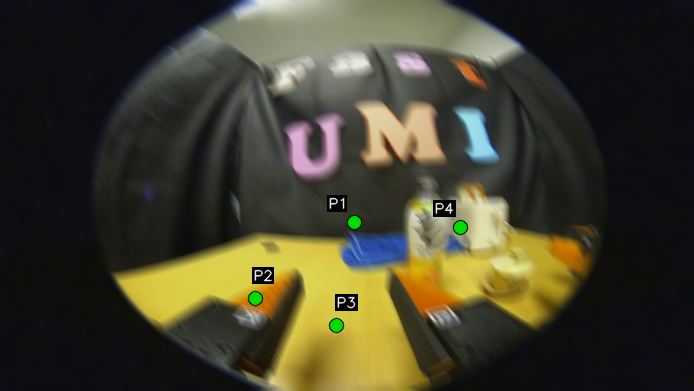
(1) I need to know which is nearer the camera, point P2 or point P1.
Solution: Point P2
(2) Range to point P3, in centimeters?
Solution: 16.8 centimeters
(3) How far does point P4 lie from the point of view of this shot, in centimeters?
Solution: 46.7 centimeters
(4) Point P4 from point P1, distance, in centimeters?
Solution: 43.1 centimeters
